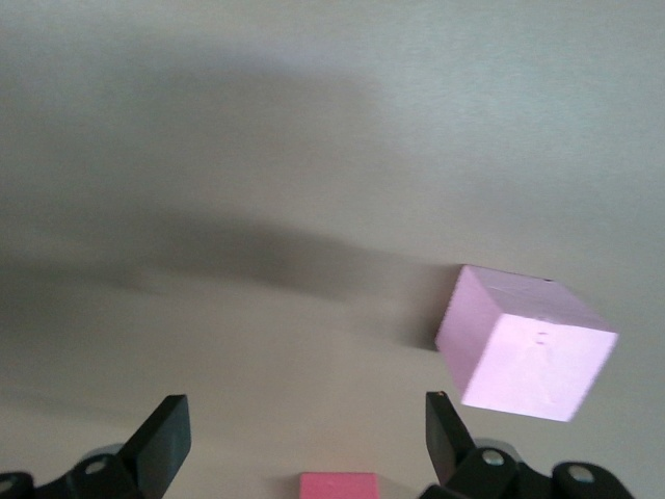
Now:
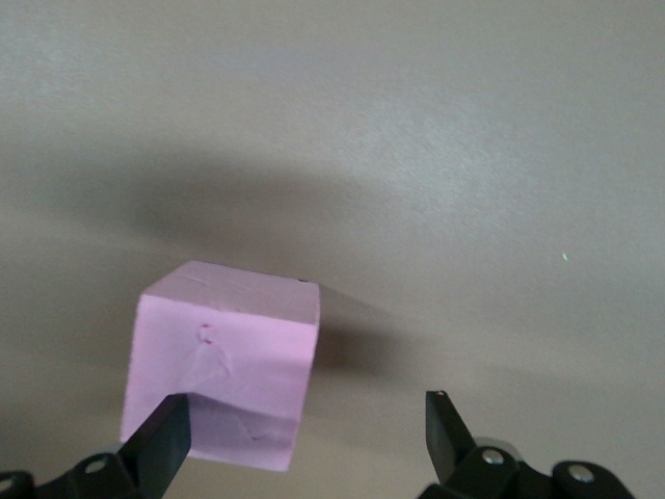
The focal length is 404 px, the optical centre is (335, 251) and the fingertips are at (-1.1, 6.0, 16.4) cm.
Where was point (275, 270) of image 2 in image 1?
[525, 271]
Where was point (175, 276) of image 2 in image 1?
[483, 287]
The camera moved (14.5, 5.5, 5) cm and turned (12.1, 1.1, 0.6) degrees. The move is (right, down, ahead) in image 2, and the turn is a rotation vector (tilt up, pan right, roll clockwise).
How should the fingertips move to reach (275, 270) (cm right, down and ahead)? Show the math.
Match in image 1: (525, 271)
Lens distortion: small
Corrected for the turn = (525, 271) rotated by (-12.1, -1.1, -0.6) degrees = (522, 356)
Disparity in x = 522 − 275 = 247 px
Pixels from centre = 522 − 335 = 187 px
Depth = (focal length × move right − pixels from centre × move ahead) / disparity = (404 × 14.5 − 187 × 5) / 247 = (5858 − 935) / 247 = 4923 / 247 = 19.9 cm
Right of the camera = (x − centre x) × depth / focal length = (275 − 335) × 19.9 / 404 = -3.0 cm
Down from the camera = (y − centre y) × depth / focal length = (270 − 251) × 19.9 / 404 = 0.9 cm
Offset = (right, down, depth) − fingertips = (-3.0, 0.9, 19.9) − (-1.1, 6.0, 16.4) = (-1.9, -5.1, 3.5) cm
Would the fingertips close on that exact spot? no
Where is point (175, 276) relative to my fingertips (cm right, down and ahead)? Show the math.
Match in image 1: (483, 287)
Lens distortion: small
Corrected for the turn = (483, 287) rotated by (-12.1, -1.1, -0.6) degrees = (481, 374)
Disparity in x = 481 − 175 = 306 px
Pixels from centre = 481 − 335 = 146 px
Depth = (focal length × move right − pixels from centre × move ahead) / disparity = (404 × 14.5 − 146 × 5) / 306 = (5858 − 730) / 306 = 5128 / 306 = 16.8 cm
Right of the camera = (x − centre x) × depth / focal length = (175 − 335) × 16.8 / 404 = -6.7 cm
Down from the camera = (y − centre y) × depth / focal length = (276 − 251) × 16.8 / 404 = 1.0 cm
Offset = (right, down, depth) − fingertips = (-6.7, 1.0, 16.8) − (-1.1, 6.0, 16.4) = (-5.6, -5.0, 0.4) cm
Would the fingertips close on that exact spot? no
